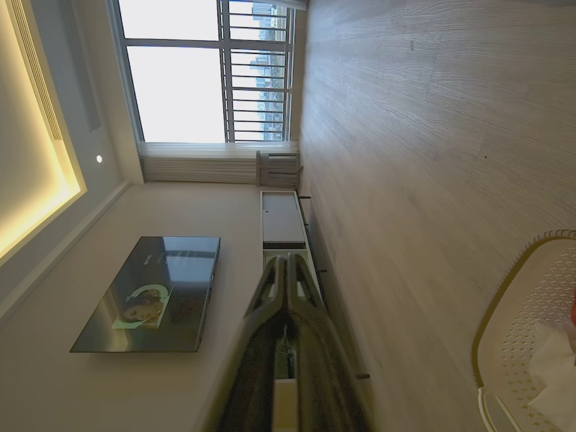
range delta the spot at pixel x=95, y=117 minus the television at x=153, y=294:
153 centimeters.
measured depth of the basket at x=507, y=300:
42 centimeters.
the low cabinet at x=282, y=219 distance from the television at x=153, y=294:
110 centimeters.
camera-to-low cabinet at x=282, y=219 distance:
240 centimeters.
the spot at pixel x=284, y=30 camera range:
341 centimeters.
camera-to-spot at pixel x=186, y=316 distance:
193 centimeters.
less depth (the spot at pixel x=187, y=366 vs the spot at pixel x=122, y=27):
The spot at pixel x=187, y=366.
